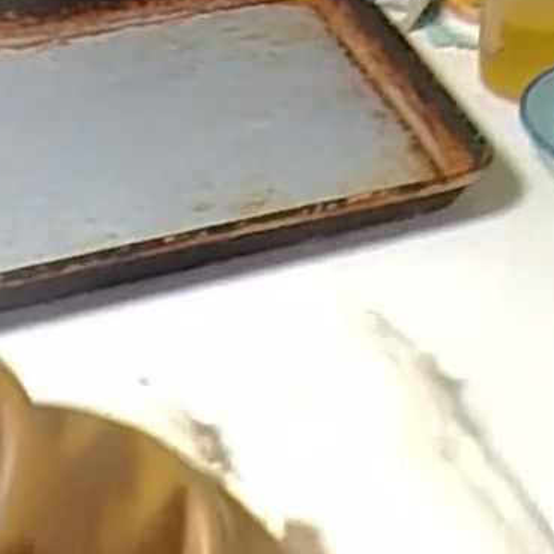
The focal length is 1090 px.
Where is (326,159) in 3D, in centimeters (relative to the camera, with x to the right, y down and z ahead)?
(3.8, -9.0, 83.3)

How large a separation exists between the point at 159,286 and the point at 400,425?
0.769 ft

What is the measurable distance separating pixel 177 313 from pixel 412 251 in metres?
0.167

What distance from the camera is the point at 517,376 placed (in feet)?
2.328

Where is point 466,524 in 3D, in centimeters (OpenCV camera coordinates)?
(9.3, 12.2, 52.6)

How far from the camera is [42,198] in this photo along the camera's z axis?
82.6 centimetres

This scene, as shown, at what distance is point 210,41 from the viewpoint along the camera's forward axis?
1.014 meters

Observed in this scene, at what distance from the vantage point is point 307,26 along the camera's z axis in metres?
1.034

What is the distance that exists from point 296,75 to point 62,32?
0.226 meters

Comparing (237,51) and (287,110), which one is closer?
(287,110)

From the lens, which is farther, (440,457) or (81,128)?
(81,128)

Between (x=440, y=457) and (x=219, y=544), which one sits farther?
(x=440, y=457)

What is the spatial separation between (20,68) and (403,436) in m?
0.590

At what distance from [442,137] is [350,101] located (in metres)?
0.105

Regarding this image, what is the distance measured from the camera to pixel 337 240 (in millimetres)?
773

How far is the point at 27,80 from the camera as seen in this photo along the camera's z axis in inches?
38.74

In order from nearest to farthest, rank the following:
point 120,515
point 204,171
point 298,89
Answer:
point 120,515, point 204,171, point 298,89

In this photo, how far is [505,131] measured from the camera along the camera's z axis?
91.7cm

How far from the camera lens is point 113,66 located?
98.2 cm

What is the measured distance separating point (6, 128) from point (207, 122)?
0.165 m

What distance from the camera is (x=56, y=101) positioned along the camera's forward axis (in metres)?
0.947

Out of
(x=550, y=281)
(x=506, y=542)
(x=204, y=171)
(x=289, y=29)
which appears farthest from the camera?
(x=289, y=29)

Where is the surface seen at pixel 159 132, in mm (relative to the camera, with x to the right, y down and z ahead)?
(-94, -116, 887)
